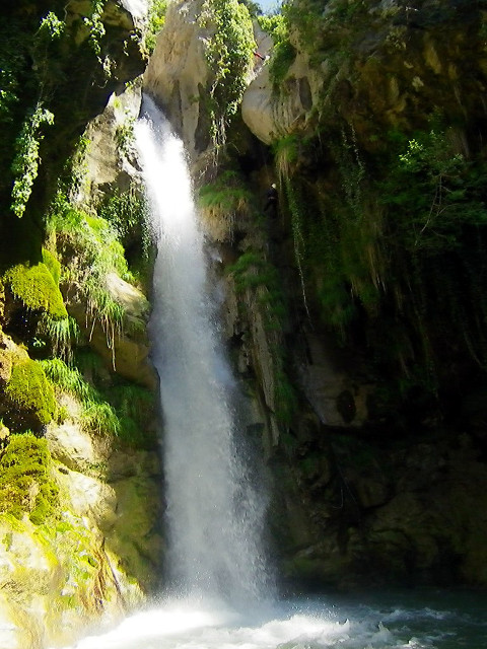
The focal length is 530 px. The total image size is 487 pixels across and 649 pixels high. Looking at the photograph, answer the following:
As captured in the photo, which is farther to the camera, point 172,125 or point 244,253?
point 172,125

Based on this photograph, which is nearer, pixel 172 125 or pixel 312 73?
pixel 312 73

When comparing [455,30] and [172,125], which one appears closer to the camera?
[455,30]

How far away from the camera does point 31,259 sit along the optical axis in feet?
26.3

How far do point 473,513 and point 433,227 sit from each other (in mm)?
5655

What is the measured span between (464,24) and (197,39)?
9.63 m

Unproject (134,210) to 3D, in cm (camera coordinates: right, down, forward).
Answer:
(-239, -250, 1162)

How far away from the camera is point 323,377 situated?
1163 centimetres

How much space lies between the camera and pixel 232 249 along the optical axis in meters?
12.8

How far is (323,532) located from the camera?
10031mm

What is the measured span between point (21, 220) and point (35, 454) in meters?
3.57

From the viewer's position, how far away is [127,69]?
31.1 feet

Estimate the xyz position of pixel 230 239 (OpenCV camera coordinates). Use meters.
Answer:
(-0.31, -2.04, 12.78)

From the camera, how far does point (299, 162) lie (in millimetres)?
11086

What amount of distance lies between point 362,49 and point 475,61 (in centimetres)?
194

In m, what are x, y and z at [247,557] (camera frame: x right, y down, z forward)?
(0.06, 4.00, 9.10)

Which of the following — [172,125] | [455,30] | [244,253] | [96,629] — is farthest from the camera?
[172,125]

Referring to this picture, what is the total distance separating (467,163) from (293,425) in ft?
19.1

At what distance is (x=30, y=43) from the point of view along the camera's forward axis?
816cm

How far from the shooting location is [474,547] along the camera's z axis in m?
10.2

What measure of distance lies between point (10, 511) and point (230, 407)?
5117mm

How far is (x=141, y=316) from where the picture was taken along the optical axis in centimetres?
980

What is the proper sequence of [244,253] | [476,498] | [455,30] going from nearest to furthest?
[455,30] → [476,498] → [244,253]
